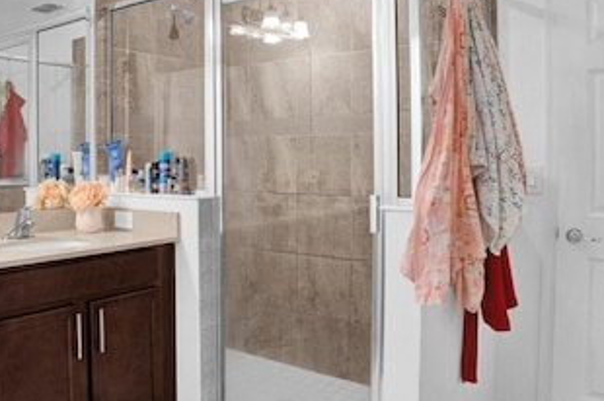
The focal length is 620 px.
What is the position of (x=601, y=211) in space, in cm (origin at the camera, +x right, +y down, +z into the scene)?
(127, 4, 290)

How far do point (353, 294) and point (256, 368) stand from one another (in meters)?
0.62

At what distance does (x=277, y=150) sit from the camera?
2.62 metres

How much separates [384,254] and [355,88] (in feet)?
2.06

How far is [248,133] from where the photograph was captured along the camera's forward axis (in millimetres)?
2647

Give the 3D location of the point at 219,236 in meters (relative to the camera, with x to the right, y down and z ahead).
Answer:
(-0.38, 0.16, 2.73)

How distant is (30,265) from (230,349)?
39.7 inches

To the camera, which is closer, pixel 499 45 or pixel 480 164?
pixel 480 164

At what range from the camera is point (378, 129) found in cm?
231

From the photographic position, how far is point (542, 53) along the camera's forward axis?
2944 millimetres

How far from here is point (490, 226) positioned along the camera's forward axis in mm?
2329

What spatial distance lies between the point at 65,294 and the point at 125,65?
1.28 m

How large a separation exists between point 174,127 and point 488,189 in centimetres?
142

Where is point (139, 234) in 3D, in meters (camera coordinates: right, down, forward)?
(-0.74, 0.15, 2.71)

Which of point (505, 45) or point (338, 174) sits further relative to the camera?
point (505, 45)

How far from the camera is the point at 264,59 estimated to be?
2579 mm

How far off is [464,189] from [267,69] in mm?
945

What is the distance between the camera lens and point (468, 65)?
7.49ft

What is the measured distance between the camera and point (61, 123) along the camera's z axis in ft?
9.34

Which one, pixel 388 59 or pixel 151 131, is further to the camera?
pixel 151 131

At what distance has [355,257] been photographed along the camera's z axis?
2456 mm
